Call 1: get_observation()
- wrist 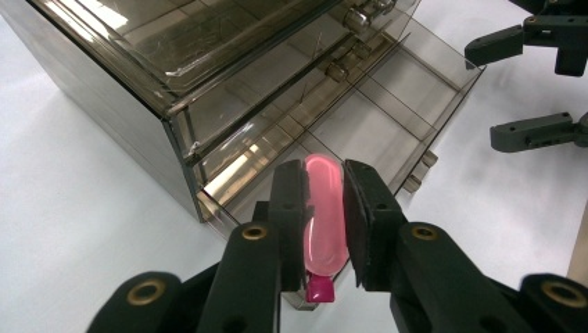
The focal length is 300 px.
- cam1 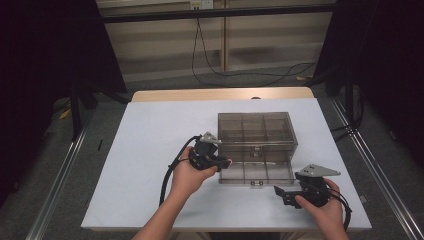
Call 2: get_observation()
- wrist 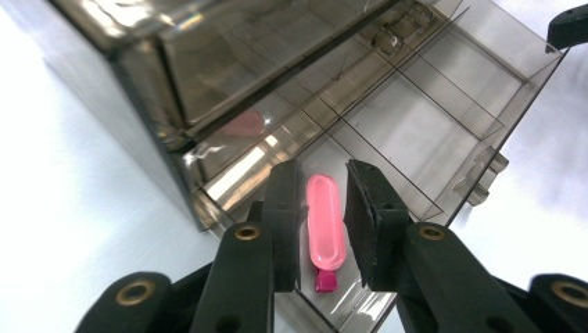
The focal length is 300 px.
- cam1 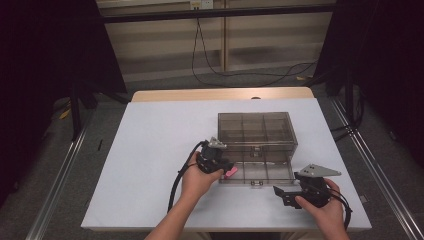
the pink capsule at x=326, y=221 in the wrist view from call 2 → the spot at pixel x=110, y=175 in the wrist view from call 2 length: 10 cm
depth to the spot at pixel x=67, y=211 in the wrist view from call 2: 13 cm
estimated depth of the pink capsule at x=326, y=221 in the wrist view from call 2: 12 cm
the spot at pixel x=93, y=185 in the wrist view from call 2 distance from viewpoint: 13 cm
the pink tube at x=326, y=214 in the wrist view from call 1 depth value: 9 cm
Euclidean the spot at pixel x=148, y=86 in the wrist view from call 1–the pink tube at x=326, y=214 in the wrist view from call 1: 6 cm
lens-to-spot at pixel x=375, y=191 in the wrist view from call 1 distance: 8 cm
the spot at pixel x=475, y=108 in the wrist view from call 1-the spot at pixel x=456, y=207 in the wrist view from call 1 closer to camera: the spot at pixel x=456, y=207 in the wrist view from call 1
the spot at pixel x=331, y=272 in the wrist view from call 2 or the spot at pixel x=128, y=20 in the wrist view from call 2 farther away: the spot at pixel x=331, y=272 in the wrist view from call 2
